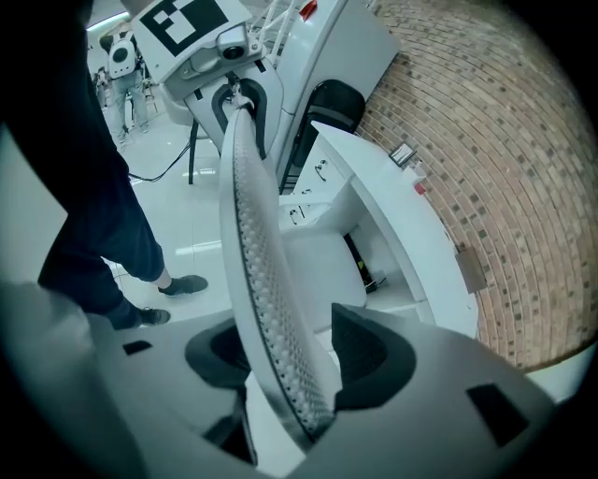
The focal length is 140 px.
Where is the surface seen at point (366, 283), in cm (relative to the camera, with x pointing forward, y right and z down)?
(102.2, 54.2, 36.5)

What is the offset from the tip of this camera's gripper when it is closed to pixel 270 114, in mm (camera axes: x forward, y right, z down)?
(20, -24, -190)

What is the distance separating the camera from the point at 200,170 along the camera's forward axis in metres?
1.080

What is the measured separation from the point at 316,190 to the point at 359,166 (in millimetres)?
280

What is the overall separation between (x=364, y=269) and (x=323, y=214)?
66.4cm

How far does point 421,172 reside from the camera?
0.610 metres

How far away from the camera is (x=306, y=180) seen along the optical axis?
2.531 ft

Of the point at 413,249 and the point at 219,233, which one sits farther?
the point at 219,233

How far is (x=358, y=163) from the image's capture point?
1.579ft

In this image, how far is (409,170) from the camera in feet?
2.018

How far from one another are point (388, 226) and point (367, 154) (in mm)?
412

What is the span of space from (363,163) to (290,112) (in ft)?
1.972

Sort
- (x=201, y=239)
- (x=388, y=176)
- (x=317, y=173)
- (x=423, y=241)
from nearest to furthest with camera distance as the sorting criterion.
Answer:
(x=423, y=241) → (x=388, y=176) → (x=317, y=173) → (x=201, y=239)

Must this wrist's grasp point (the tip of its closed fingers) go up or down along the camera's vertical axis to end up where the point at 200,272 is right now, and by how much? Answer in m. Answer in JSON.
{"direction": "down", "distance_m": 0.156}

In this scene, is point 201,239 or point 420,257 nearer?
point 420,257

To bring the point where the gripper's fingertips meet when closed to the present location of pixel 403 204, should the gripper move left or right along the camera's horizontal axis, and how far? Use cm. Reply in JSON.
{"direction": "right", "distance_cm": 40.6}

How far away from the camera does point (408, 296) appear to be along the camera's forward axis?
42.6 cm

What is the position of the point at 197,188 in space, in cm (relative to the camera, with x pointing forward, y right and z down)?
(99.0, -83.4, -40.9)

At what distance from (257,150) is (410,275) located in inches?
19.59

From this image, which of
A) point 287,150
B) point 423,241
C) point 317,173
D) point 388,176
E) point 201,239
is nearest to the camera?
point 423,241

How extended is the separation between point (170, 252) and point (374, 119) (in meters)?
1.682

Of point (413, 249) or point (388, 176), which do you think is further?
point (388, 176)

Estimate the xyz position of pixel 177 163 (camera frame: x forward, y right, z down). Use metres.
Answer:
(1.035, -1.178, -0.731)

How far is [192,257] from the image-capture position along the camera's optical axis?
2.475ft

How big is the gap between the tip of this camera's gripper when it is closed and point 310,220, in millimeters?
725

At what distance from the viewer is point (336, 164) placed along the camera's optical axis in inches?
21.93

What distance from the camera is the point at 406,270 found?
1.213 ft
